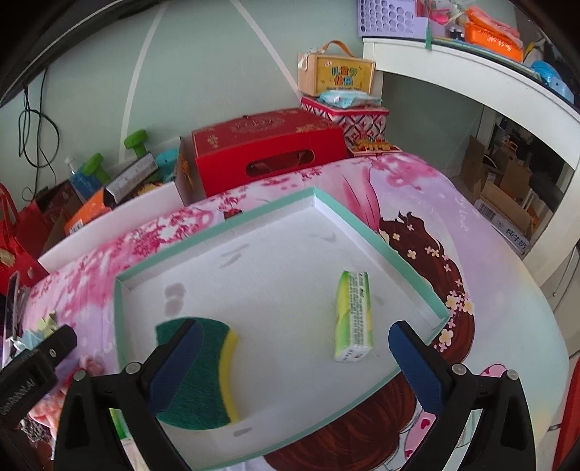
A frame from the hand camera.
Q: The teal-rimmed white tray at [389, 253] is how far from the camera? No need to be exact. Tell me briefly.
A: Roughly 216 millimetres.
Q: Tell me if the green tissue pack at [354, 314] is nearer to the camera than 300 millimetres.
A: Yes.
Q: What's the camera's distance to the green-and-yellow sponge at [214, 370]? No need to be exact. Answer in a sentence.
A: The green-and-yellow sponge at [214, 370] sits about 148 millimetres away.
Q: What depth does the camera see the spot at [245, 217] at? No need to be exact. Answer in a sentence.
A: The spot at [245, 217] sits about 267 millimetres away.
